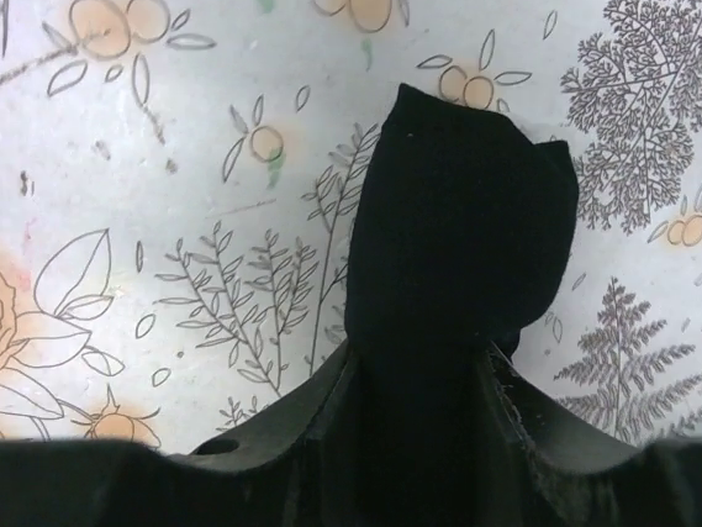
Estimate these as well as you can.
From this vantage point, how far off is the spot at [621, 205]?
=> 16.5 centimeters
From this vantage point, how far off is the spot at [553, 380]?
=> 18.1 centimeters
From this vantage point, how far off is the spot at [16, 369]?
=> 14.4 centimeters
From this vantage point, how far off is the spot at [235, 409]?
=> 16.0 centimeters
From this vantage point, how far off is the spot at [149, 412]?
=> 15.5 centimeters
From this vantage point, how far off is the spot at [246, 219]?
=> 14.4 centimeters
